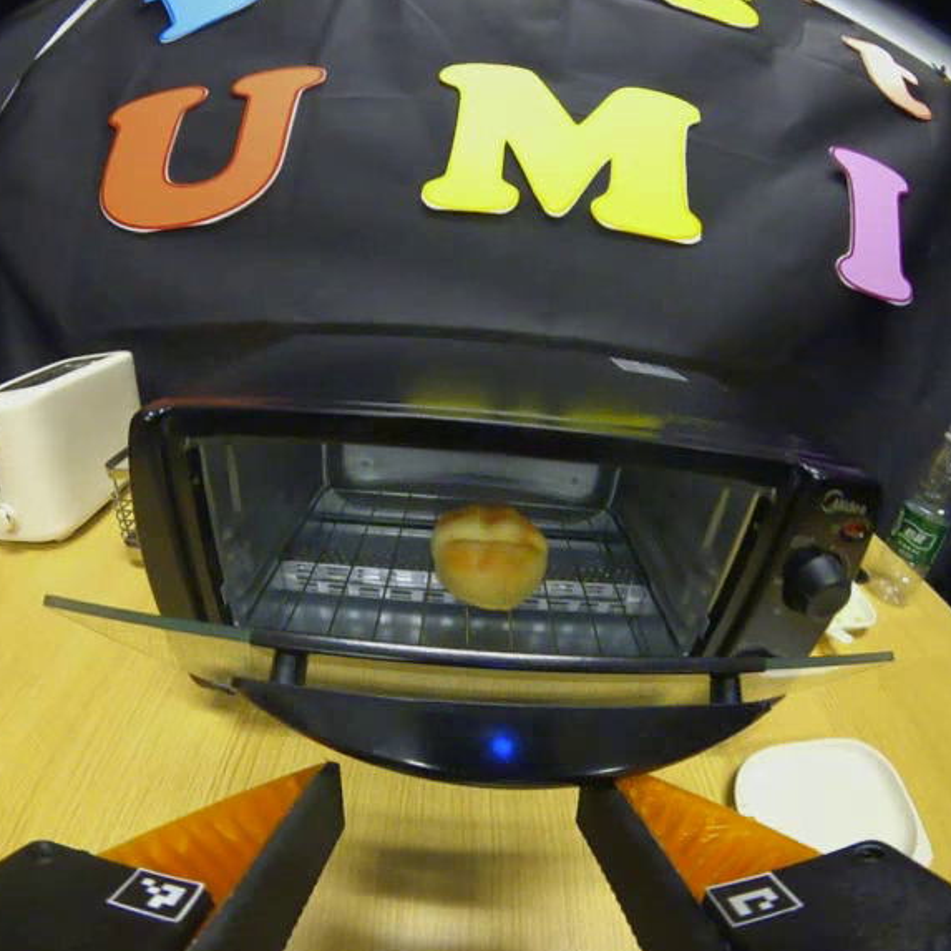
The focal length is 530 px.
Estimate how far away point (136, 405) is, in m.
0.48
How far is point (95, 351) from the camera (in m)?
0.50
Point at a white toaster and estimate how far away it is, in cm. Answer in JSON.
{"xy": [45, 442], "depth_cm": 32.7}
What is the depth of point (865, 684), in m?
0.30
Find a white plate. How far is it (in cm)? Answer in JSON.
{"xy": [829, 795], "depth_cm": 21.5}
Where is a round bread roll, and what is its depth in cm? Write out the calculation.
Location: (490, 555)
Edge pixels: (433, 555), (547, 561)
Size in the image = sqrt((547 - 433)^2 + (561 - 555)^2) = 114 px
Physical size ≈ 5.9 cm
Distance from the camera = focal length * physical size / size in the image = 530 * 5.9 / 114 = 27.4 cm
